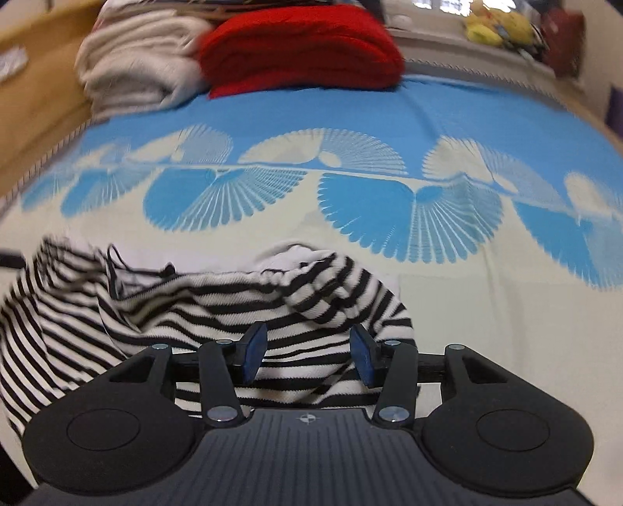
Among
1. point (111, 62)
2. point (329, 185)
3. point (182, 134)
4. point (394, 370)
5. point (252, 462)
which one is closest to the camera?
point (252, 462)

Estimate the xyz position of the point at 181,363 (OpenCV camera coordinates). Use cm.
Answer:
(-4.0, 3.2, 8.1)

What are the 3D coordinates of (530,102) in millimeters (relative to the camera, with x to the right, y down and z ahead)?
(791, -565, 699)

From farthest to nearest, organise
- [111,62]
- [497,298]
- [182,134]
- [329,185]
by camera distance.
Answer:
[111,62] → [182,134] → [329,185] → [497,298]

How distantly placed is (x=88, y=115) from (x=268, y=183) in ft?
3.62

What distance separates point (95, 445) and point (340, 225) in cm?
31.4

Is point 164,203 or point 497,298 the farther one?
point 164,203

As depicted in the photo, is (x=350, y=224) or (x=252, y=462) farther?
(x=350, y=224)

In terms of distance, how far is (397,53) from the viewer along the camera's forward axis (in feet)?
2.00

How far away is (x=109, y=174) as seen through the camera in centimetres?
49.8

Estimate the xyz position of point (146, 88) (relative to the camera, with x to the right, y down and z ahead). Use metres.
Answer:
(-0.536, -0.569, 0.730)

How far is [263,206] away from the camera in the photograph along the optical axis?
14.56 inches

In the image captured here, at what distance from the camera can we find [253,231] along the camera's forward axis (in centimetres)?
33.2

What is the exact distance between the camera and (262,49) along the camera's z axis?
62.3 centimetres

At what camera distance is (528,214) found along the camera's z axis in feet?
1.08

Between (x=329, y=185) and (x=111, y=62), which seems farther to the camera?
(x=111, y=62)

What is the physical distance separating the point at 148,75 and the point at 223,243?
0.77 m

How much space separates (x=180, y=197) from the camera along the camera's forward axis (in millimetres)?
407

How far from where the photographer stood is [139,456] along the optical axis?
3.9cm

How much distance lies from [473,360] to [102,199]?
0.58 metres

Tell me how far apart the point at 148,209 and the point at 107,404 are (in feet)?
1.34

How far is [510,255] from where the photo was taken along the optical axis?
0.919 ft

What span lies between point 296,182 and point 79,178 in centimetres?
55.8
